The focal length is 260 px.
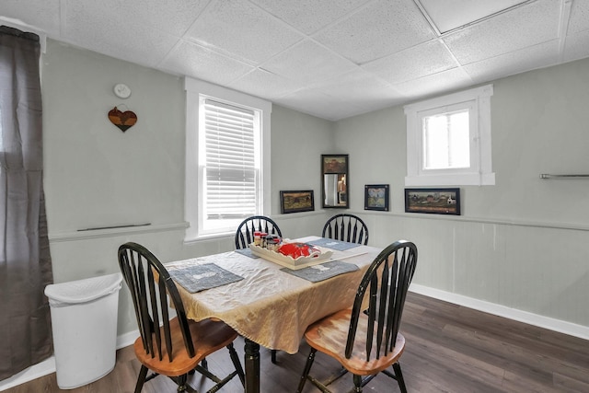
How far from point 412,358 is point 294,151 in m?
2.64

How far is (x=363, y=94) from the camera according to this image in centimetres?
307

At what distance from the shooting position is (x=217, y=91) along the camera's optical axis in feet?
9.10

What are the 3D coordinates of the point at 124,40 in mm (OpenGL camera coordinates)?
(-1260, 1161, -1938)

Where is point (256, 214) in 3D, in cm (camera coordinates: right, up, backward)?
(-47, -23, -323)

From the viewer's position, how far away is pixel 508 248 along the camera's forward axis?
2639 millimetres

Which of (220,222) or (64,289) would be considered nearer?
(64,289)

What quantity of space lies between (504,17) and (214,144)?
2.57 metres

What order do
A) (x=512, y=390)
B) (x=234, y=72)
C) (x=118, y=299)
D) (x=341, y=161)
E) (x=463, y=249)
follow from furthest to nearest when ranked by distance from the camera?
(x=341, y=161) > (x=463, y=249) > (x=234, y=72) > (x=118, y=299) > (x=512, y=390)

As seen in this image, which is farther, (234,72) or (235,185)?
(235,185)

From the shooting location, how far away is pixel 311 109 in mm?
3629

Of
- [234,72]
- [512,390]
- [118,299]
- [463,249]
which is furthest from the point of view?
[463,249]

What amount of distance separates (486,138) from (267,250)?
101 inches

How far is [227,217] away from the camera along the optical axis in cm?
294

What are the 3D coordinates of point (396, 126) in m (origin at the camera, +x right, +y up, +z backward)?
(1.34, 0.92, -3.46)

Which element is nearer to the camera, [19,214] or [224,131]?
[19,214]

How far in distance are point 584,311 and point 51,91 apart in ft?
15.3

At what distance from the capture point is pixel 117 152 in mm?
2201

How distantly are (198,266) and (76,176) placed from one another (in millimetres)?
1235

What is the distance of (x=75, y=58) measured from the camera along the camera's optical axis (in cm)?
201

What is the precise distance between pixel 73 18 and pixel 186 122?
105 centimetres

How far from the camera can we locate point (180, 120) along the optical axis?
257 cm

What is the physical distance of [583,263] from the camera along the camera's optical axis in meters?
2.28
